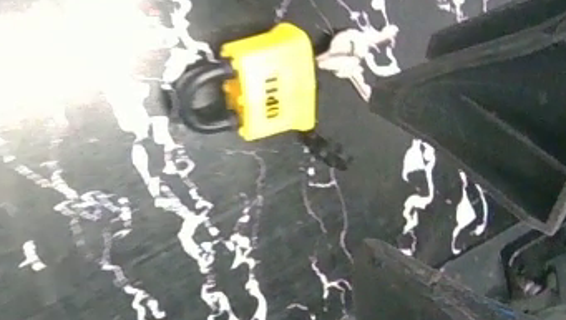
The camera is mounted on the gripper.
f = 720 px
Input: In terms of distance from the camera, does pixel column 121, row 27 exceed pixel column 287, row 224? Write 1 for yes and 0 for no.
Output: 0
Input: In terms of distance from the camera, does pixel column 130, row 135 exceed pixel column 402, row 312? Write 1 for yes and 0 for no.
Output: 1
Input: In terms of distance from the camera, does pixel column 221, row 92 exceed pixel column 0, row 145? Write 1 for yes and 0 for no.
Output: 1
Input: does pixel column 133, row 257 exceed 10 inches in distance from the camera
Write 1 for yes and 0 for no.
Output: 1
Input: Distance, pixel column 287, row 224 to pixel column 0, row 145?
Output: Around 6.4 inches
